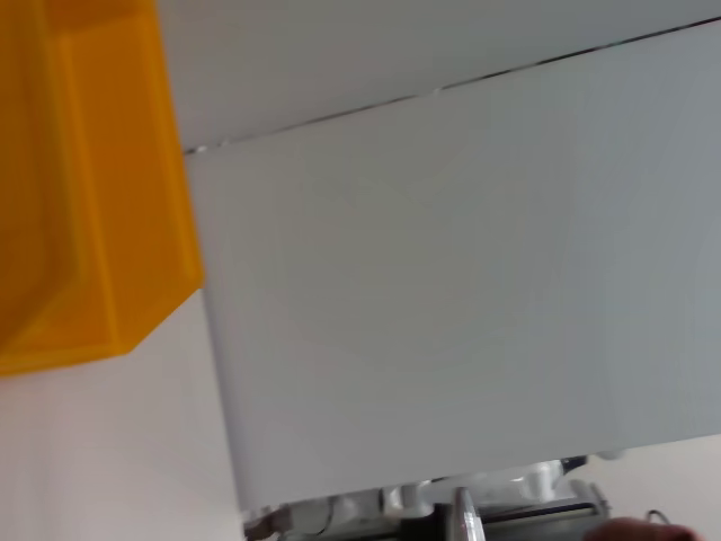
Input: Which is the more faraway one, the surface at (690, 312) or the surface at (701, 451)?
Output: The surface at (701, 451)
Input: Which is the more faraway one, the surface at (510, 437) or the surface at (67, 286)?
Output: The surface at (510, 437)
Input: Estimate depth: the surface at (194, 440). Round it. Write numbers in words.
Output: Twenty-six inches
Input: Give me the range from the camera to the surface at (322, 470). Round it. Write numbers in words.
Output: Twenty-nine inches
Input: For this image, is the surface at (584, 369) less than 40 inches away from the camera?
Output: Yes
Input: How far would I have to move to get from the surface at (322, 470) to the surface at (67, 286) in a straight line? Round it. Write numbers in words.
Output: Nineteen inches
